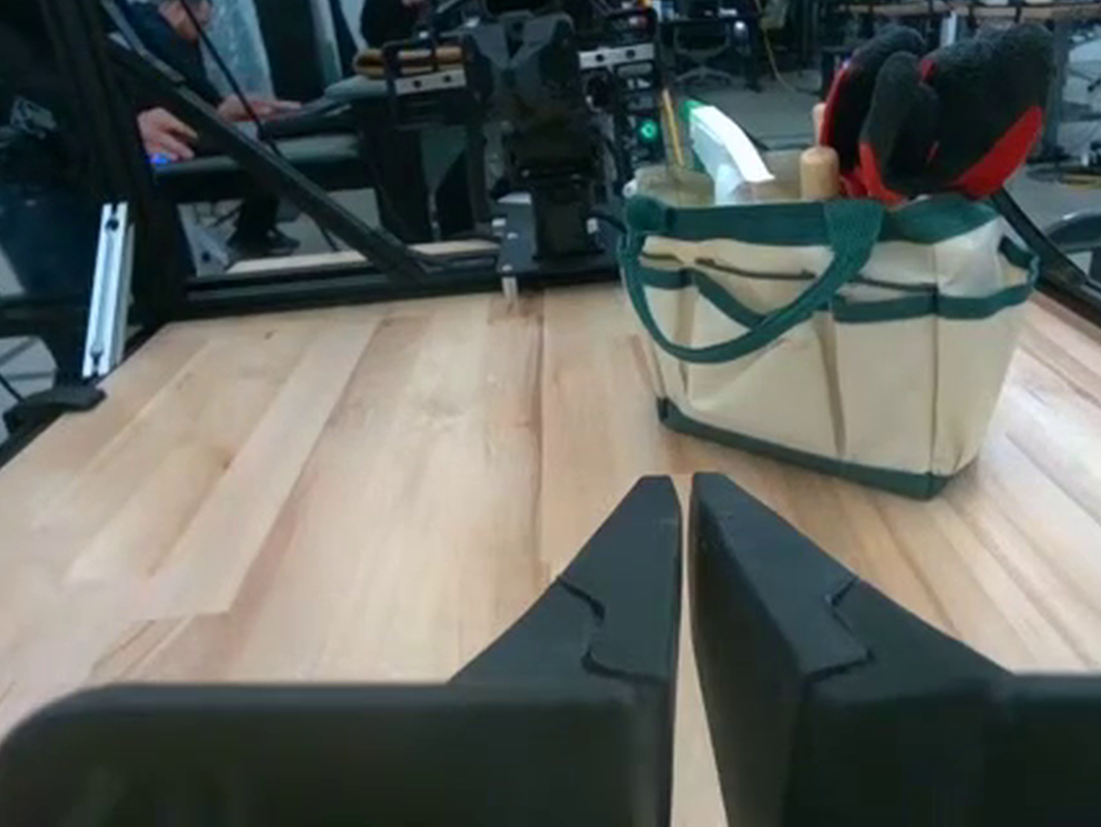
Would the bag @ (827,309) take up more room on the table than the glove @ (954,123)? yes
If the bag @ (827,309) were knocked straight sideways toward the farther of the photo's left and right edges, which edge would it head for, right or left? left
